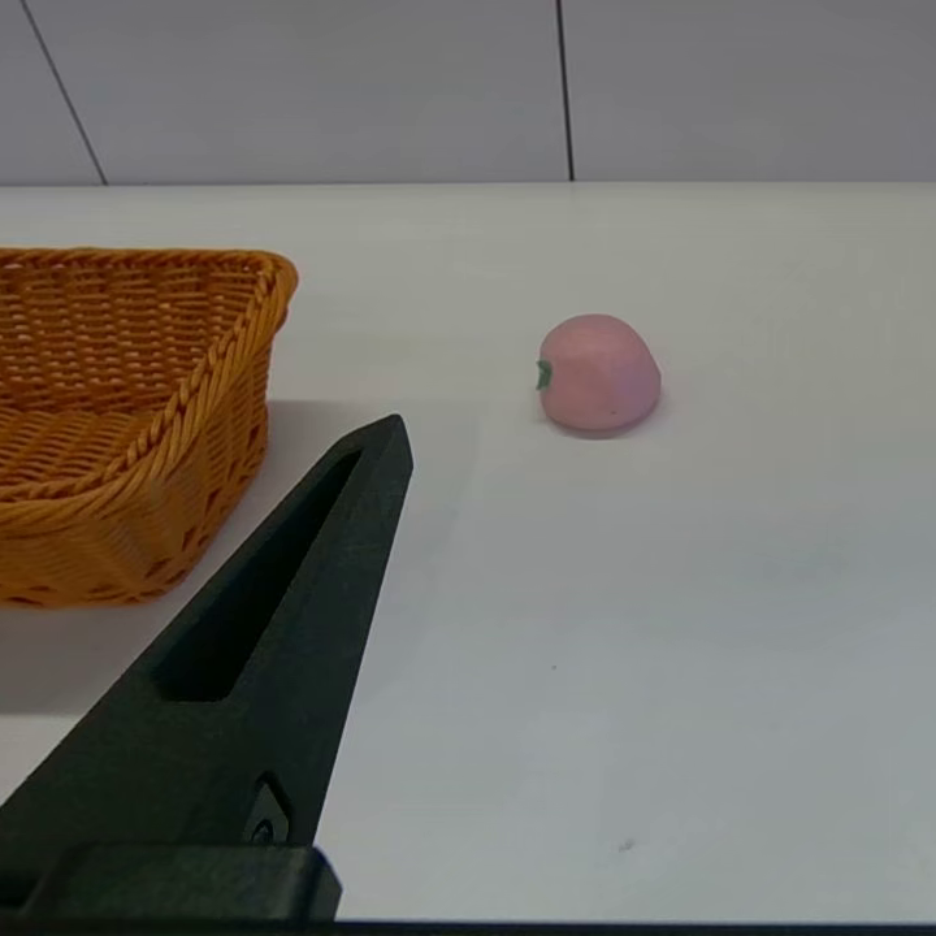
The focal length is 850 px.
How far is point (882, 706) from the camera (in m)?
0.314
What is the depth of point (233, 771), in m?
0.073
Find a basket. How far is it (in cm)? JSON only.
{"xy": [39, 415], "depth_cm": 45.0}
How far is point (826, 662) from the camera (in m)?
0.330
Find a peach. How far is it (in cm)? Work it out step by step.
Position in the image: (598, 371)
Endpoints: (599, 313), (599, 437)
Span in the image = 437 - 313 = 124 px
Physical span ≈ 6.4 cm
Distance from the camera = focal length · physical span / span in the image = 850 · 6.4 / 124 = 43.9 cm
